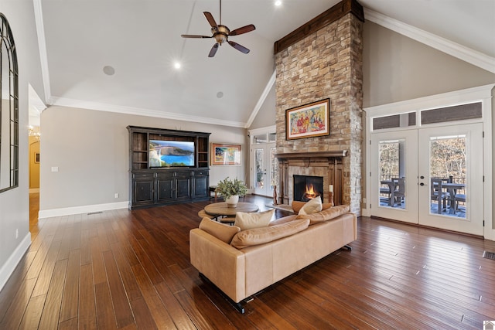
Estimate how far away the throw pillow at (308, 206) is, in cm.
317.2
